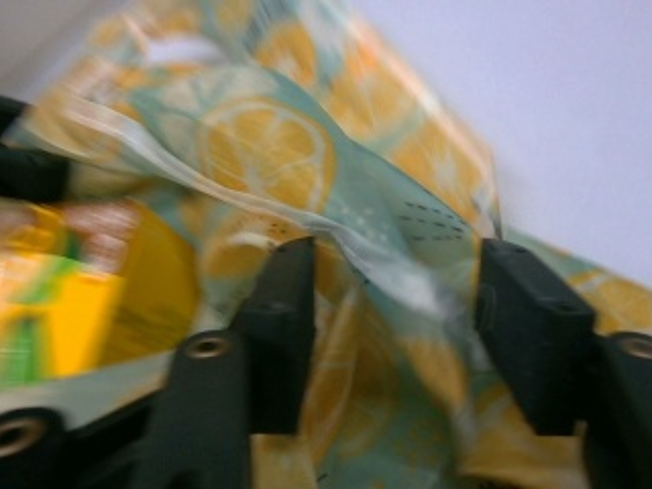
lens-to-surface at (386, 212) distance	121 millimeters
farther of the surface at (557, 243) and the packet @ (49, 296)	the surface at (557, 243)
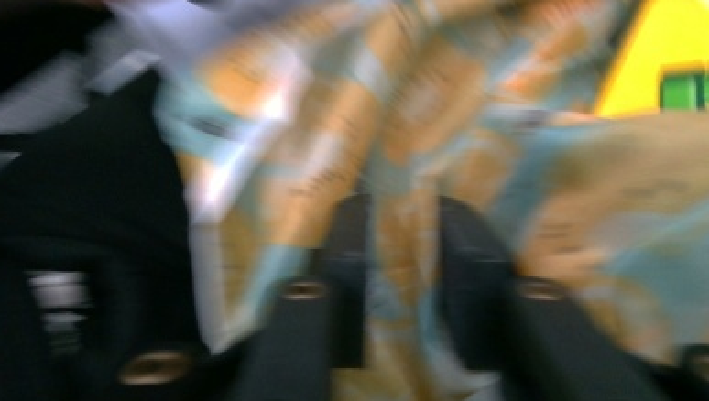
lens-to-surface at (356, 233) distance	94 millimeters
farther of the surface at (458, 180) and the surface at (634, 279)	the surface at (458, 180)
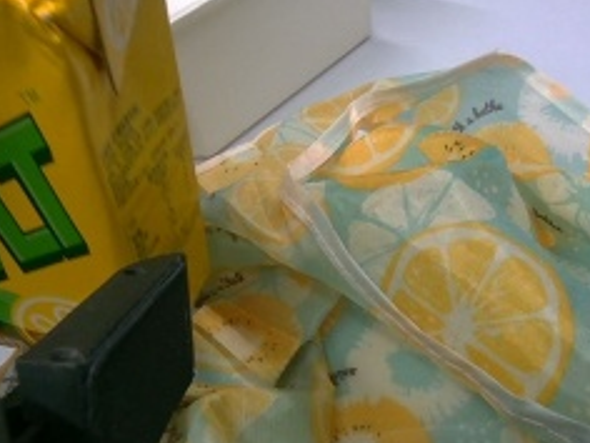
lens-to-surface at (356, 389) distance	148 millimeters
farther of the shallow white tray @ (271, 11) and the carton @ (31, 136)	the shallow white tray
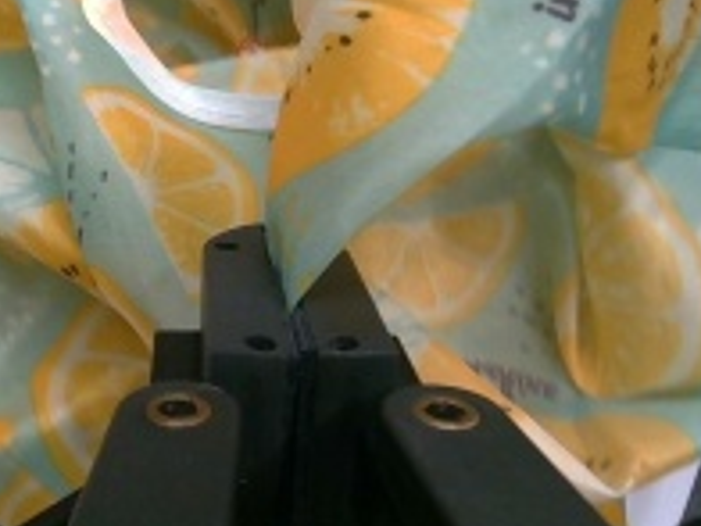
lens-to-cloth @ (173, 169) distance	115 millimeters
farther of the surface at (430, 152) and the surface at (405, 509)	the surface at (430, 152)
